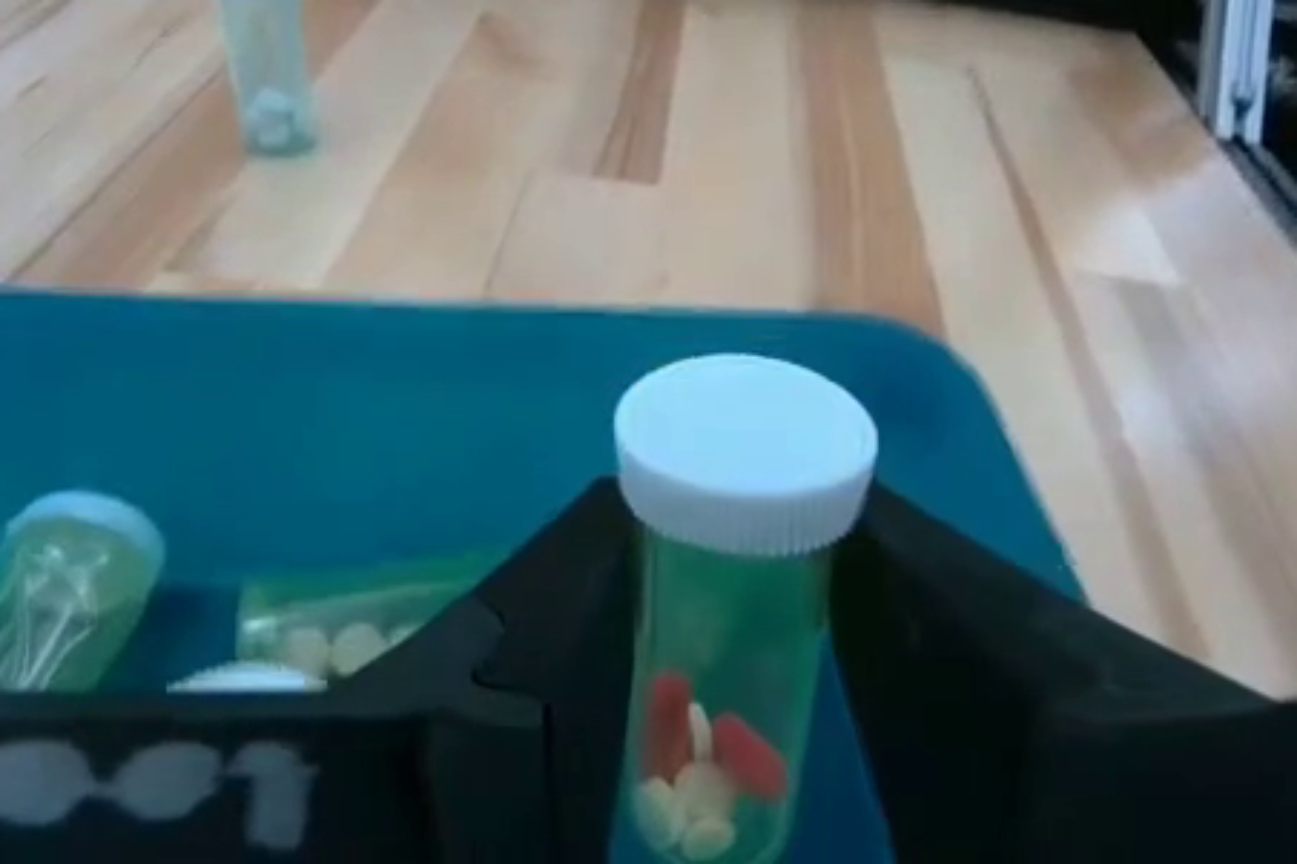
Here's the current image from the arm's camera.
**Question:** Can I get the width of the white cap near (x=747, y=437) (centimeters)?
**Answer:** 2.4 cm

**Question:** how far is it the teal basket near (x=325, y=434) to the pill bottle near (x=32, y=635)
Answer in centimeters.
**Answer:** 5.6 cm

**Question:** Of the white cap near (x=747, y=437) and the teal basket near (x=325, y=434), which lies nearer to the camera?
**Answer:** the white cap

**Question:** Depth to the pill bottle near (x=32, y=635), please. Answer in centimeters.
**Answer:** 15.0 cm

